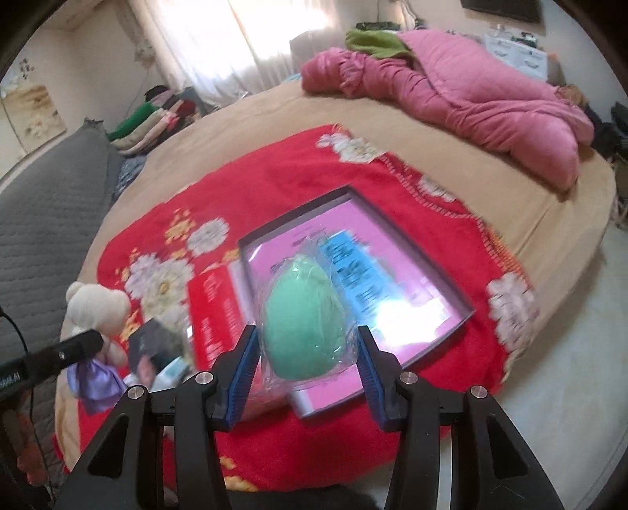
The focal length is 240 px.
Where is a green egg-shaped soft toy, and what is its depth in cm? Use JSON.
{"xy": [304, 321], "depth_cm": 10.2}
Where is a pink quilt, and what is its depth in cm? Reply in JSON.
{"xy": [459, 89], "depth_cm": 44.2}
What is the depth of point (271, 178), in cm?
55.2
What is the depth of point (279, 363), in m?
0.103
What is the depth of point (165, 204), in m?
0.634
